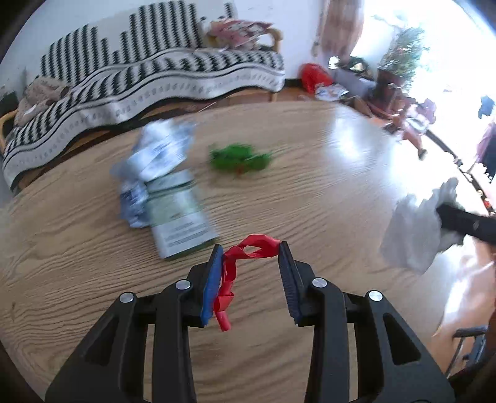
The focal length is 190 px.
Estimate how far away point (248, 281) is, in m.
0.16
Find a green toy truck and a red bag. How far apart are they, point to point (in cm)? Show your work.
Green toy truck: at (240, 158), depth ≈ 22.0 cm
Red bag: at (312, 77), depth ≈ 169.6 cm
Difference across the image ≈ 150.6 cm
Depth difference = 169.6 − 22.0 = 147.6 cm
Distance = √(difference across the image² + depth difference²) = √(150.6² + 147.6²) = 210.9 cm
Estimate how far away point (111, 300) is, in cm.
12.7
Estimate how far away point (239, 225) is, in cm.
19.5
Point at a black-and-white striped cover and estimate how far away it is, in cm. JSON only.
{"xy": [149, 77], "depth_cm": 57.7}
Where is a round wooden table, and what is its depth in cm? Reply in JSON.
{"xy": [310, 192], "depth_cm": 23.2}
